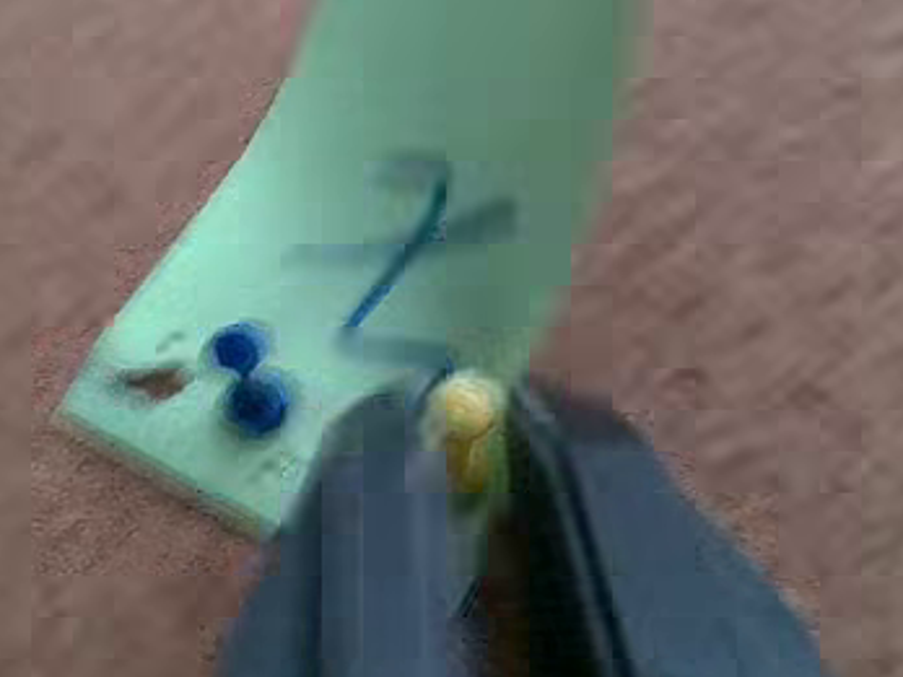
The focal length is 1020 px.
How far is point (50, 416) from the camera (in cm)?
11.7
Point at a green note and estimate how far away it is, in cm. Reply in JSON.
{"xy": [400, 213], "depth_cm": 12.4}
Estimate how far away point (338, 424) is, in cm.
9.6
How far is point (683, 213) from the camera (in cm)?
12.1
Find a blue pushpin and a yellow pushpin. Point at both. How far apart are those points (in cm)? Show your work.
Blue pushpin: pixel (255, 405), depth ≈ 11.2 cm
Yellow pushpin: pixel (470, 400), depth ≈ 9.9 cm
Offset in the image plane ≈ 2.2 cm
Depth offset = 11.2 - 9.9 = 1.3 cm
Total distance = sqrt(offset in the image plane^2 + depth offset^2) = sqrt(2.2^2 + 1.3^2) = 2.6 cm
